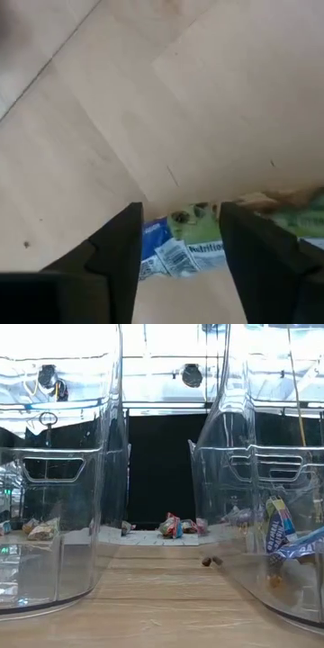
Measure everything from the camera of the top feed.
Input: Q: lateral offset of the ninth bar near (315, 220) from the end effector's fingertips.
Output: Something like 5.2 centimetres to the right.
